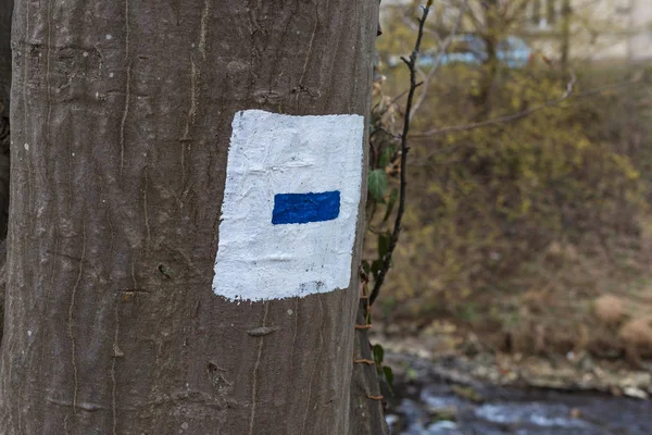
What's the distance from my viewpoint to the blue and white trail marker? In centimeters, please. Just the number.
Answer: 112.0
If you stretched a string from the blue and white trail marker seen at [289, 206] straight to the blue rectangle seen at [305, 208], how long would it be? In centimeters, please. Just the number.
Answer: 2.1
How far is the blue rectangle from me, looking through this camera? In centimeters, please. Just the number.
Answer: 113.2
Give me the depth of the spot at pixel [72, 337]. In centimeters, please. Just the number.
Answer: 111.3
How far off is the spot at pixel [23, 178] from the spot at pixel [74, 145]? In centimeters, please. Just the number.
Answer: 8.9
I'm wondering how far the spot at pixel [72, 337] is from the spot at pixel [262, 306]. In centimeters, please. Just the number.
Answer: 20.2
